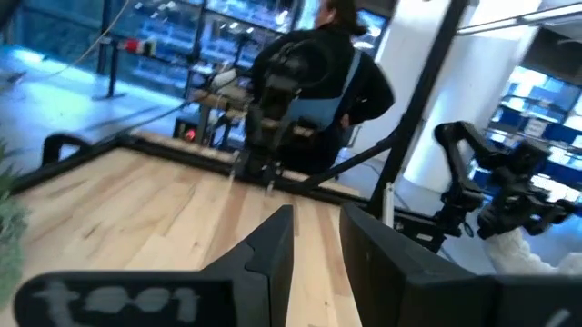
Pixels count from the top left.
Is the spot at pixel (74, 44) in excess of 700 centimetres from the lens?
no
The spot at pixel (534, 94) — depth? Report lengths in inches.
About 173.5 inches.
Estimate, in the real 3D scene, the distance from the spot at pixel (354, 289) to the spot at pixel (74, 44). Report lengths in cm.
Roughly 562.9 centimetres in a straight line.
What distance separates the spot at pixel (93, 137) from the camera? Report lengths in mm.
2787 millimetres or so.
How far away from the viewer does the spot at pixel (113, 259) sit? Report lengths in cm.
41.4 centimetres or so.
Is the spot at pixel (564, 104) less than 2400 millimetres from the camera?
no
